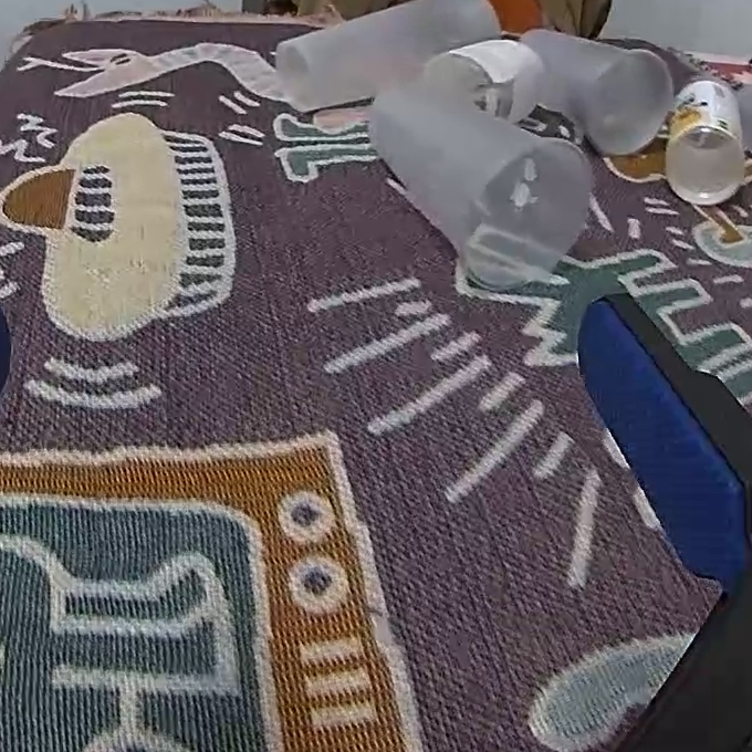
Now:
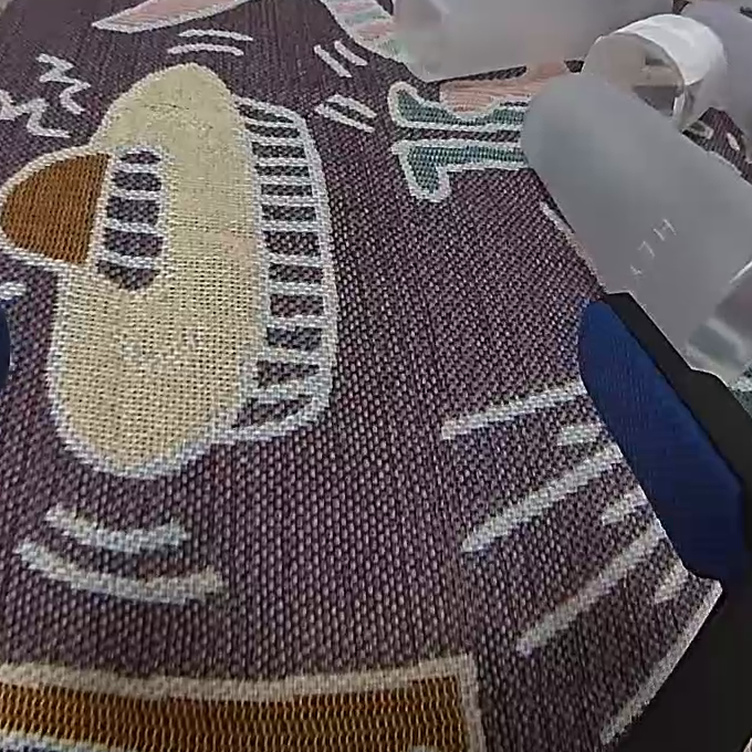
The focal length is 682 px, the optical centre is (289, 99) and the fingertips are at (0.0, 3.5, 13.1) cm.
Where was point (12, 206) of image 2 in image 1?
[10, 201]
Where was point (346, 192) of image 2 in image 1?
[241, 180]
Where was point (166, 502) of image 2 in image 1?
[123, 351]
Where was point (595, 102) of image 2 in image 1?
[407, 95]
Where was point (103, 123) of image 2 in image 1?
[69, 151]
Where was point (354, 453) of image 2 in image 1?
[247, 320]
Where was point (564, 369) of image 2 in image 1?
[401, 272]
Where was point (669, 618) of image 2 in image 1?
[494, 420]
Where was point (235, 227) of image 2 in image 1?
[163, 203]
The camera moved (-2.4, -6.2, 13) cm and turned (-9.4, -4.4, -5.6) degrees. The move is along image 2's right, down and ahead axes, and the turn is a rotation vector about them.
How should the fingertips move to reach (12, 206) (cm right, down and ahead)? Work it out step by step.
Same point in image 1: (10, 201)
Lens distortion: large, but it mostly cancels out here
Without the rotation = (10, 201) rotated by (9.4, 4.4, 5.6) degrees = (68, 63)
Shift in y = 63 - 206 = -143 px
Pixels from centre = 63 - 99 = -36 px
Depth = (focal length * move down - pixels from centre * move ahead) / shift = (682 * (-6.2) - (-36) * 13) / (-143) = (-4228.4 - (-468)) / (-143) = -3760.4 / (-143) = 26.3 cm
Right of the camera ~ -11.4 cm
Down from the camera ~ 4.4 cm
Offset = (right, down, depth) - fingertips = (-11.4, 4.4, 26.3) - (0.0, 3.5, 13.1) = (-11.4, 0.9, 13.2) cm
If I closed now, would that point be between the fingertips? no
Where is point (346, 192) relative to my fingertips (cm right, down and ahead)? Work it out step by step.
Same point in image 1: (241, 180)
Lens distortion: small
Without the rotation = (241, 180) rotated by (9.4, 4.4, 5.6) degrees = (291, 65)
Shift in y = 65 - 192 = -127 px
Pixels from centre = 65 - 99 = -34 px
Depth = (focal length * move down - pixels from centre * move ahead) / shift = (682 * (-6.2) - (-34) * 13) / (-127) = (-4228.4 - (-442)) / (-127) = -3786.4 / (-127) = 29.8 cm
Right of the camera = (x - centre x) * depth / focal length = (346 - 289) * 29.8 / 682 = 2.5 cm
Down from the camera = (y - centre y) * depth / focal length = (192 - 99) * 29.8 / 682 = 4.1 cm
Offset = (right, down, depth) - fingertips = (2.5, 4.1, 29.8) - (0.0, 3.5, 13.1) = (2.5, 0.6, 16.7) cm
If I closed now, would that point be between the fingertips? no
